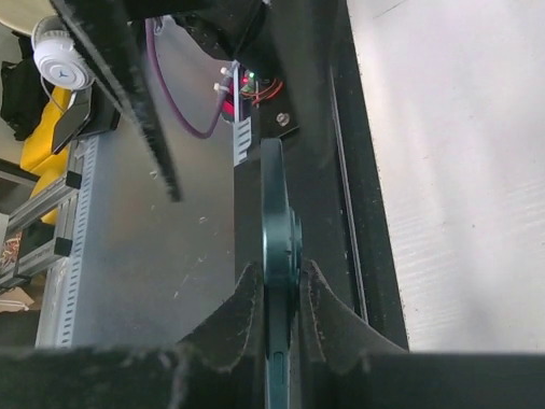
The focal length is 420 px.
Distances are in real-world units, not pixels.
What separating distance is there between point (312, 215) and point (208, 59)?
0.33m

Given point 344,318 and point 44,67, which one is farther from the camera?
point 44,67

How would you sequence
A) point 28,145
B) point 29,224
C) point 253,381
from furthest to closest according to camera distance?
1. point 28,145
2. point 29,224
3. point 253,381

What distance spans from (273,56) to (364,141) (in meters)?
0.14

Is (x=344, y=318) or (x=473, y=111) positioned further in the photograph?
(x=473, y=111)

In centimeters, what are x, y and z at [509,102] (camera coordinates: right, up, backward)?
(17.2, 7.4, -29.8)

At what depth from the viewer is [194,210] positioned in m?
0.50

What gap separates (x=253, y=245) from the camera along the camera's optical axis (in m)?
0.42

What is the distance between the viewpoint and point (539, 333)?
0.792ft

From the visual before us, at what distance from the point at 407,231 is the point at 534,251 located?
8.8cm

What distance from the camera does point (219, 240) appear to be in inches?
18.01

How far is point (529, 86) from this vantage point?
29.3 cm

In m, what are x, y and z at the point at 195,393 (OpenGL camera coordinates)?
(-0.008, -0.020, -0.043)

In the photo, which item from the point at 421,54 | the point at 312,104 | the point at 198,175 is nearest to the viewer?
the point at 312,104

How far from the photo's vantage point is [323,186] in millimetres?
385

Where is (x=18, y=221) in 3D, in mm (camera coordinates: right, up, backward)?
(-519, -35, -872)

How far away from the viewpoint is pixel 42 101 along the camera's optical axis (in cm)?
254.1

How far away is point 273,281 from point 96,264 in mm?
578

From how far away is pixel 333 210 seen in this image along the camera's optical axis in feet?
1.21

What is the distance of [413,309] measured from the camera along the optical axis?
0.973 feet

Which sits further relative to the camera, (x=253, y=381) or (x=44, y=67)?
(x=44, y=67)

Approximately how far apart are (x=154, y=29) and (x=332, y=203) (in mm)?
544

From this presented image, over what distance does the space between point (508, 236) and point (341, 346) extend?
0.794 feet
